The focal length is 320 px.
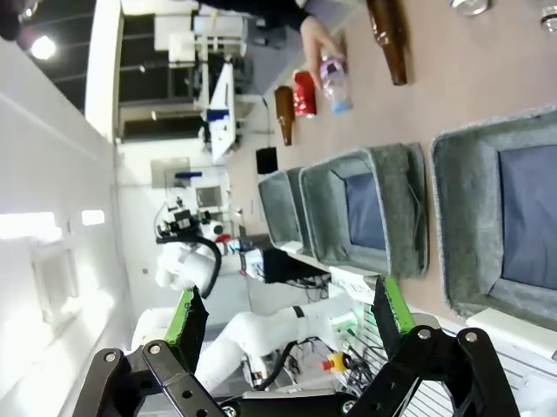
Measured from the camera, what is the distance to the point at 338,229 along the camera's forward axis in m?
0.692

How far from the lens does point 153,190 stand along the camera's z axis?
459.3 centimetres

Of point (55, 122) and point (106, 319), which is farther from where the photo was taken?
point (106, 319)

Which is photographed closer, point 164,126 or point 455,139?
point 455,139

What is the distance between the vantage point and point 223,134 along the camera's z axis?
1893 millimetres

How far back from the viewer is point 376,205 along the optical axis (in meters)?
0.576

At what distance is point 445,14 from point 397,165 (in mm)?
256

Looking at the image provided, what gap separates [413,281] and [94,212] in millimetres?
4186

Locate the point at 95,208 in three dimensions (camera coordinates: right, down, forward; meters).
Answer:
(-2.522, -0.075, 3.735)

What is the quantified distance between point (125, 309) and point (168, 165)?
8.025ft

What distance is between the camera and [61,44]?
128.80 inches

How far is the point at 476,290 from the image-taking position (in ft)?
1.168

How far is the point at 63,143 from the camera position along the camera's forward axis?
2891 millimetres

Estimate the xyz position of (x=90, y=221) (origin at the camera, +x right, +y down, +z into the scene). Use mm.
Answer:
(-2465, 96, 3544)

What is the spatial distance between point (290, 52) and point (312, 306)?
2.088 m

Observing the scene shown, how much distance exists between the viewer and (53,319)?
2248 millimetres

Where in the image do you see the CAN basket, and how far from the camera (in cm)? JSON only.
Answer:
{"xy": [488, 216], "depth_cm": 33.8}

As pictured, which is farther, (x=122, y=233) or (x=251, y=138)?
(x=122, y=233)
